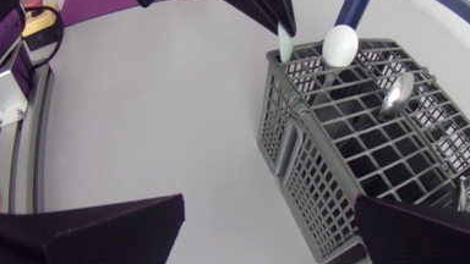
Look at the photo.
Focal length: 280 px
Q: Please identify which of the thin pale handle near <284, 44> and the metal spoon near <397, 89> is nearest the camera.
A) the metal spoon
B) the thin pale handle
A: A
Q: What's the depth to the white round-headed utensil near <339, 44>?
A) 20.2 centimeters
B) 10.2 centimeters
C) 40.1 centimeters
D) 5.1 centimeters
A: A
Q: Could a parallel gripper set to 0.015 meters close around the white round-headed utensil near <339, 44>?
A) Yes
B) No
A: B
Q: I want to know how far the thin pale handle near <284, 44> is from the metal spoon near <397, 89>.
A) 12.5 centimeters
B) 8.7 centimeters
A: B
